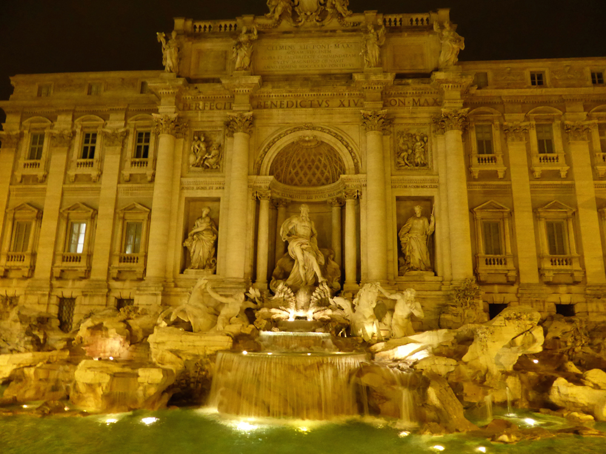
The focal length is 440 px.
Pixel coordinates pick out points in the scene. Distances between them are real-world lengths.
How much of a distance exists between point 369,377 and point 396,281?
749cm

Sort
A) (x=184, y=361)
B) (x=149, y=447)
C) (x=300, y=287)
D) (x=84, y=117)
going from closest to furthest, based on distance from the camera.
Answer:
(x=149, y=447) → (x=184, y=361) → (x=300, y=287) → (x=84, y=117)

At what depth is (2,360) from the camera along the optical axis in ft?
45.7

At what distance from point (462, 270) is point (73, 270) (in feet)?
56.4

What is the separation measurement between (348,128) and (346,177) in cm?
238

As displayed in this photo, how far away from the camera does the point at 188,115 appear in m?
20.6

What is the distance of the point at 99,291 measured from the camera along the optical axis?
64.0ft

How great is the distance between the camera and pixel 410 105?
65.3 feet

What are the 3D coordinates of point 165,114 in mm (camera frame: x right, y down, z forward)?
(-6249, -5145, 19969)

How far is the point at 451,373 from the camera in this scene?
11.9 meters

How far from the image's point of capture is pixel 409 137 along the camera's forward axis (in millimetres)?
19766

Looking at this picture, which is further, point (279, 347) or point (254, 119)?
point (254, 119)

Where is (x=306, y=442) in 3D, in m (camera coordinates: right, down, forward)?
(0.07, 4.63, 9.41)

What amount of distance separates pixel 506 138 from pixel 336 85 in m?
8.16

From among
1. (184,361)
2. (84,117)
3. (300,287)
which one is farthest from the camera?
(84,117)

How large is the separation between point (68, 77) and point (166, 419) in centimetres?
1875

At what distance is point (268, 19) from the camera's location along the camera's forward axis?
2080 centimetres

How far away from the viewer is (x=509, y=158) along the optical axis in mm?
19812

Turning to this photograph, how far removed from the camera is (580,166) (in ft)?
64.0

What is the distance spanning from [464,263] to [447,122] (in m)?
6.22

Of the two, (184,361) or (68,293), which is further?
(68,293)

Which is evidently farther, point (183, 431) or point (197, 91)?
point (197, 91)

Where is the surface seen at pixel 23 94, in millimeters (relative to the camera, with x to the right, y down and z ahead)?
(-14256, -6764, 22406)
